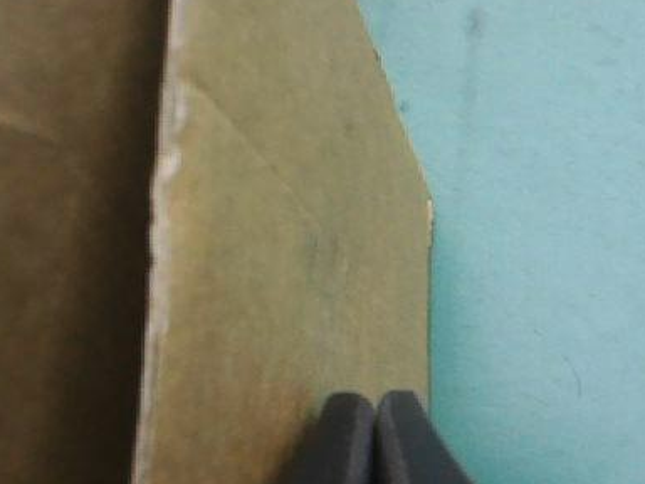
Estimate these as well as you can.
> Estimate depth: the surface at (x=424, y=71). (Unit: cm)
27.7 cm
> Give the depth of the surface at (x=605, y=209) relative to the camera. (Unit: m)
0.251 m
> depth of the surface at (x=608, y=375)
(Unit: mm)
238 mm
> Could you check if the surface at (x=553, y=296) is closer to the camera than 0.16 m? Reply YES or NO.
NO
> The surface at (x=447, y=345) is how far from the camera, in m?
0.251 m
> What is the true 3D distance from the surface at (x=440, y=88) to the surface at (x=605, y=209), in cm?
6.7 cm
